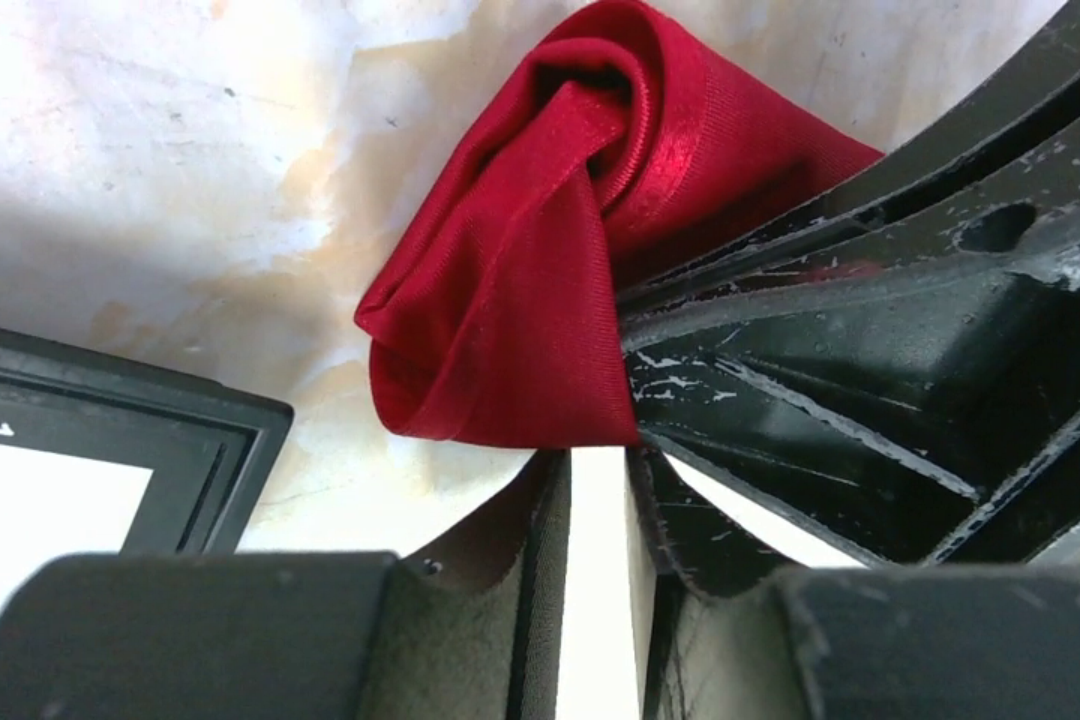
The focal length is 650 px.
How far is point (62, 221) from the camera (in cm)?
9.3
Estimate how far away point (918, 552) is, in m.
0.118
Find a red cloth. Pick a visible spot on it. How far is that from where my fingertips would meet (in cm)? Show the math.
Where the fingertips would meet: at (597, 444), depth ≈ 14.9 cm
Red cloth: at (632, 153), depth ≈ 10.2 cm
Forward = object depth - fingertip depth = 10.2 - 14.9 = -4.7 cm
Right of the fingertips ≈ 0.6 cm
Down from the fingertips ≈ -5.2 cm
Straight-line distance = √(forward² + right² + down²) = √((-4.7)² + 0.6² + (-5.2)²) = 7.0 cm
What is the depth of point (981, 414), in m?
0.108
